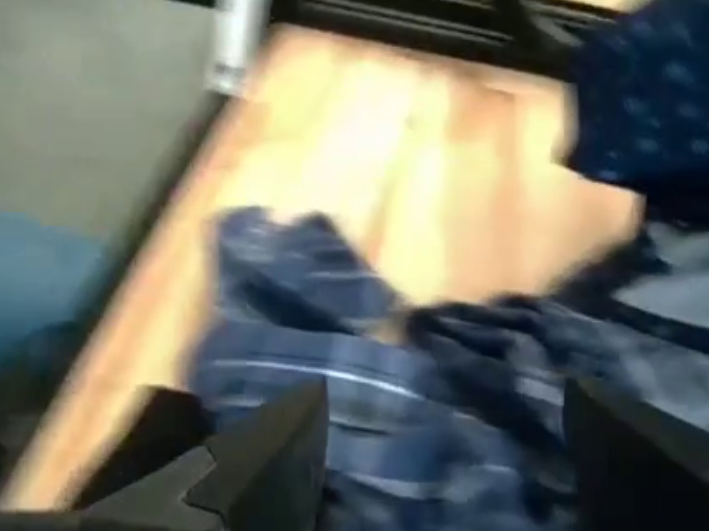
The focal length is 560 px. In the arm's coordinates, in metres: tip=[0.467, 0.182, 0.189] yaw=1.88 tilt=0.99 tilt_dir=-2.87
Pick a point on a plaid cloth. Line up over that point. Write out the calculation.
Plaid cloth: pixel (451, 524)
Going straight down, the gripper lands at: (405, 520)
Gap right in the picture ≈ 0.015 m
Gap up in the picture ≈ -0.003 m
Picture right, in the arm's axes = (cos(yaw), sin(yaw)) = (cos(1.88), sin(1.88)) = (-0.304, 0.953)
Picture up, in the arm's axes = (-sin(yaw), cos(yaw)) = (-0.953, -0.304)
Move = gap right × picture right + gap up × picture up = 0.015 × (-0.304, 0.953) + (-0.003) × (-0.953, -0.304) = (-0.002, 0.015) m
New position = tip + move = (0.467, 0.182) + (-0.002, 0.015) = (0.465, 0.197) m
Length of the move = √((-0.002)² + 0.015²) = 0.015 m
Already lined up (within 0.02 m)? 0.015 < 0.02, so yes
